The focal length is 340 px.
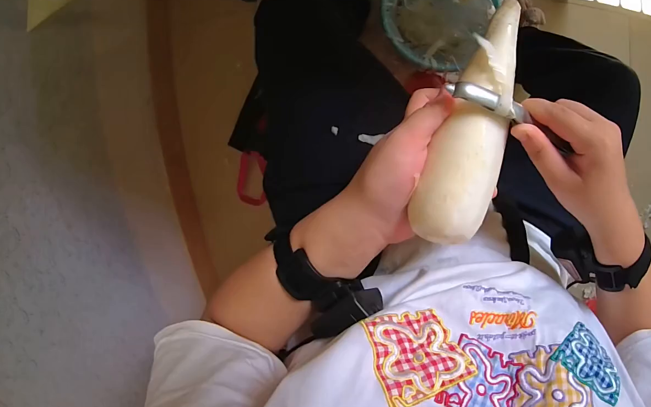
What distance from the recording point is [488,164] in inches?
8.33

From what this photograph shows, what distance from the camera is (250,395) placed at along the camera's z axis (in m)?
0.203

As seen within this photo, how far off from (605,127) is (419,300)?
0.199m

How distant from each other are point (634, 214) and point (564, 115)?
113mm

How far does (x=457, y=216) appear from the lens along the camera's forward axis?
20.7 centimetres

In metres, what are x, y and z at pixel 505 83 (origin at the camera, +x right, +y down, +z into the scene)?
(0.126, -0.086, 0.204)

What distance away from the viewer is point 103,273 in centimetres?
76.1

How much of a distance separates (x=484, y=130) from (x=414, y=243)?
131 millimetres

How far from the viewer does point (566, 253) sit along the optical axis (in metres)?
0.272

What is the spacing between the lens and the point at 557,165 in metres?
0.204

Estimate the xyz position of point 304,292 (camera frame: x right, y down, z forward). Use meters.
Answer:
(-0.018, 0.074, 0.276)

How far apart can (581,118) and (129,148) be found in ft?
3.211

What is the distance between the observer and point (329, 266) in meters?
0.270

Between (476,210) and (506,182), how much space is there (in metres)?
0.214

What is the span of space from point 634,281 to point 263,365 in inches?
13.17

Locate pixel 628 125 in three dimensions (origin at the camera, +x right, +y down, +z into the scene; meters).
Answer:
(0.479, -0.123, 0.366)

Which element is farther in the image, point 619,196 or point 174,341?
point 174,341

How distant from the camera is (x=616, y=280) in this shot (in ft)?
0.713

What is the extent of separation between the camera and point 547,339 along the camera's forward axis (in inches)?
7.51
